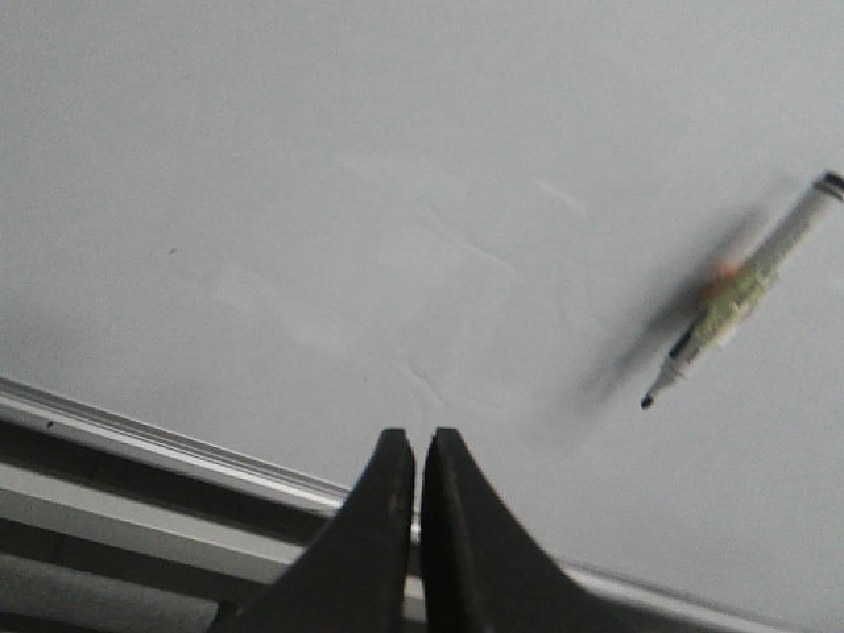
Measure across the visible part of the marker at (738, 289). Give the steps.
Real size ≈ 1.6 cm
Edge pixels: (728, 280), (756, 305)
Size in the image = √((756 - 728)² + (305 - 280)²) = 38 px
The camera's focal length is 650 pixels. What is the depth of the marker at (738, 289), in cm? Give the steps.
Depth = focal length × real size / size in the image = 650 × 1.6 / 38 = 27.4 cm
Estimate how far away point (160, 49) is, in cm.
22.8
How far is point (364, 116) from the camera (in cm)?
24.8
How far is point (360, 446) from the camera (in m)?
0.319
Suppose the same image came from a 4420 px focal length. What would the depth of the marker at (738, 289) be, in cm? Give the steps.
Depth = focal length × real size / size in the image = 4420 × 1.6 / 38 = 186.1 cm
